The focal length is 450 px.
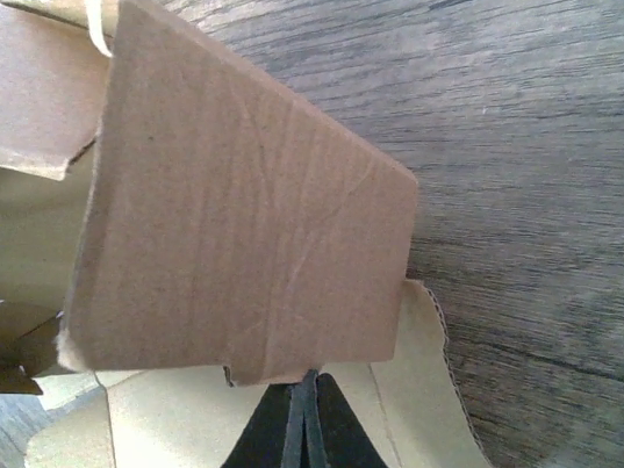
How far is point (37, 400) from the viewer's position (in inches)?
11.94

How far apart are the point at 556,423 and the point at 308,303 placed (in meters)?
0.074

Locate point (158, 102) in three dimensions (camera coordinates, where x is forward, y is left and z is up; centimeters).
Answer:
(6.2, 2.1, 1.8)

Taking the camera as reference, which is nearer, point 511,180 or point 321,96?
point 511,180

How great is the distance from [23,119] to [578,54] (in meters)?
0.132

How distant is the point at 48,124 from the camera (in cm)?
8.3

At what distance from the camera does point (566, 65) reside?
4.80 inches

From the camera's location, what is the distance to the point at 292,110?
0.277 ft

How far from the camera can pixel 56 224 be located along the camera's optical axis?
0.179 metres

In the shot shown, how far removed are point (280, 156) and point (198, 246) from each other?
2.4 centimetres

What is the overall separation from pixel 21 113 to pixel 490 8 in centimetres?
12.8

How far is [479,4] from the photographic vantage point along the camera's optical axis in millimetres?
138

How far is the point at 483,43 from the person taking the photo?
13.6 cm

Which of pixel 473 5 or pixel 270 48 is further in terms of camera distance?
pixel 270 48

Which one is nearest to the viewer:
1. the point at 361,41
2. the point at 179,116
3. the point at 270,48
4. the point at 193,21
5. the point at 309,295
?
the point at 179,116

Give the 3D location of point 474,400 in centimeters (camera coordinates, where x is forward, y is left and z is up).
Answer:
(12.8, -4.6, -4.7)

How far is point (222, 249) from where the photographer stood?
7.3 cm

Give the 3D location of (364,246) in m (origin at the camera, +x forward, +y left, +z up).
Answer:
(0.110, -0.012, -0.003)

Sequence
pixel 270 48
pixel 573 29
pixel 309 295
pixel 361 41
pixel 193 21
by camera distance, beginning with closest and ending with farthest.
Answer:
pixel 309 295, pixel 573 29, pixel 361 41, pixel 270 48, pixel 193 21

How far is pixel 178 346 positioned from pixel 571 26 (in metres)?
0.127

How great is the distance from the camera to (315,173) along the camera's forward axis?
0.091m

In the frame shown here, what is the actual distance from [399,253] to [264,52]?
0.119 metres

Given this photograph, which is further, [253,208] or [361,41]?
[361,41]
